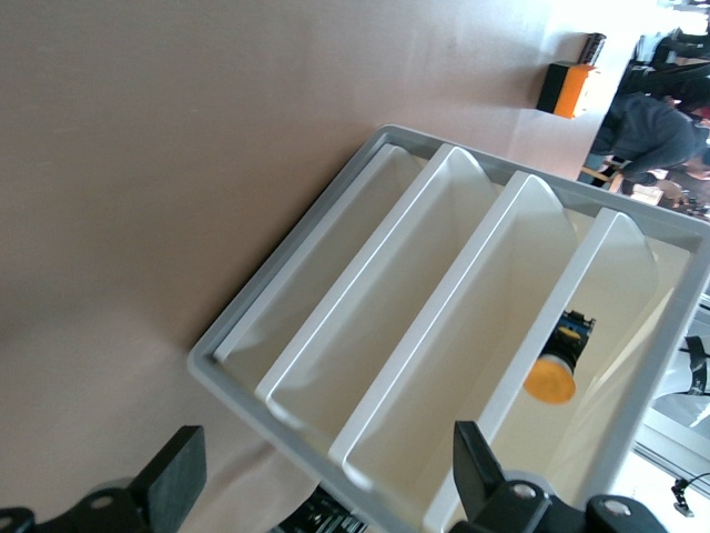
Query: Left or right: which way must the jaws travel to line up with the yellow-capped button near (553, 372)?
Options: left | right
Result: right
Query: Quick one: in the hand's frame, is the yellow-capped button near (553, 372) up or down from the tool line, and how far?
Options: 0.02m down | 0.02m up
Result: 0.02m down
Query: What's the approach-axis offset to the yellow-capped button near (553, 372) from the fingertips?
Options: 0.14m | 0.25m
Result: 0.14m
